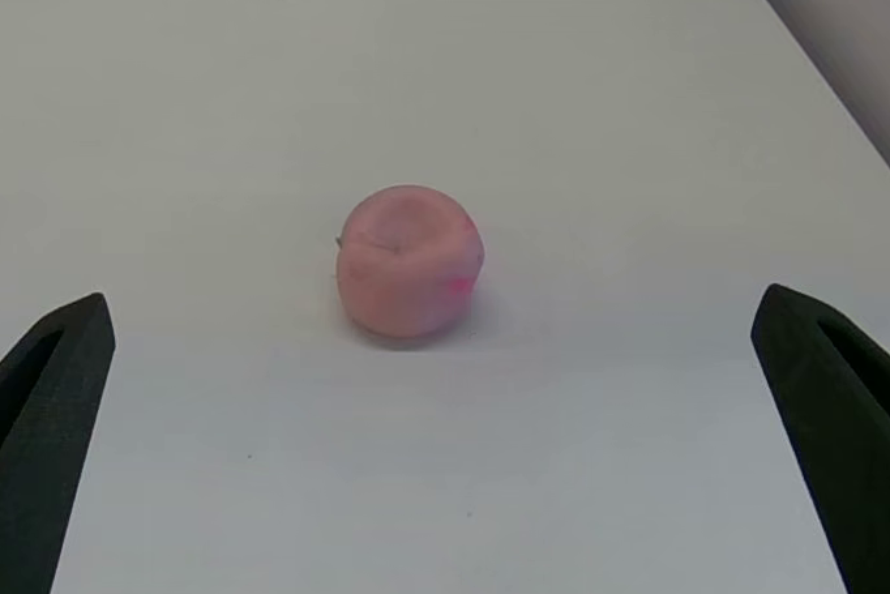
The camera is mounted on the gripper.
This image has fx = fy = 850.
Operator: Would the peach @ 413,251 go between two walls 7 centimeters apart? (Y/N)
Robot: Y
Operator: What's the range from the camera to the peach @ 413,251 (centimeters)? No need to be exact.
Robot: approx. 32 centimeters
